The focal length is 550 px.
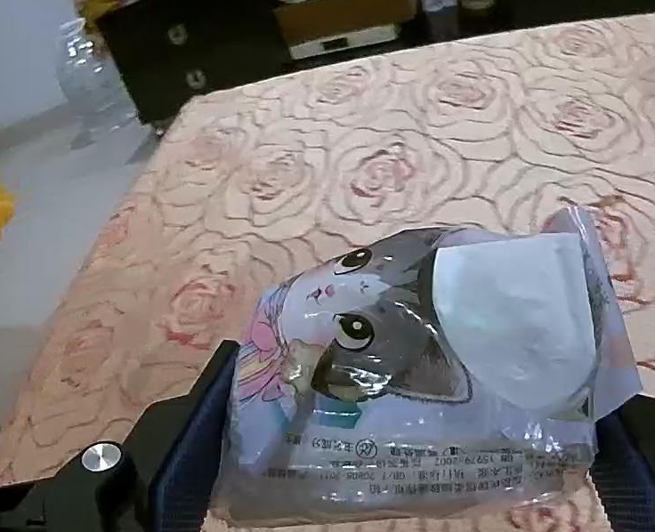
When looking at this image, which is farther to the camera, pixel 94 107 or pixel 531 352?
pixel 94 107

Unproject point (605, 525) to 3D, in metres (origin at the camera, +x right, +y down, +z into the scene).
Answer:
(0.110, 0.111, 0.189)

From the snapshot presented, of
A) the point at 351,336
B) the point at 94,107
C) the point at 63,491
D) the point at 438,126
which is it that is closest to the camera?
the point at 63,491

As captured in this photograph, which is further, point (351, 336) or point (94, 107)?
point (94, 107)

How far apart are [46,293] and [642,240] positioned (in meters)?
1.30

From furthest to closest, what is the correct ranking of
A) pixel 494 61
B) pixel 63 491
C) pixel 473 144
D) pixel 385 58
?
pixel 385 58 > pixel 494 61 > pixel 473 144 > pixel 63 491

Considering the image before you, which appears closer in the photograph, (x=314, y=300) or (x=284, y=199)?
(x=314, y=300)

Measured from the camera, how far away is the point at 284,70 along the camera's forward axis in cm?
140.2

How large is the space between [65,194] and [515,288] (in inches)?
69.23

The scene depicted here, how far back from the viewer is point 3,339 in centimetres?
115.9

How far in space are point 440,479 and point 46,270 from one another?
1436 mm

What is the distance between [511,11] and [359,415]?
1280mm

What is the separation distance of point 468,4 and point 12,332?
1462mm

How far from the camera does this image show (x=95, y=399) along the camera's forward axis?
338 mm

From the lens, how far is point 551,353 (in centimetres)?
8.3

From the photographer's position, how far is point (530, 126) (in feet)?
1.33

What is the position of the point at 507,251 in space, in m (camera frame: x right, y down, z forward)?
(0.031, -0.002, 0.091)

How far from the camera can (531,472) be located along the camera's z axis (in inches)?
3.22

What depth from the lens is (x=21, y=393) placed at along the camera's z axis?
364 millimetres

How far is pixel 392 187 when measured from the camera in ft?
1.32

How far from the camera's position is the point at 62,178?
170.4 centimetres

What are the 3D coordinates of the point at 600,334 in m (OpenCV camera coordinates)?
(0.045, 0.012, 0.084)
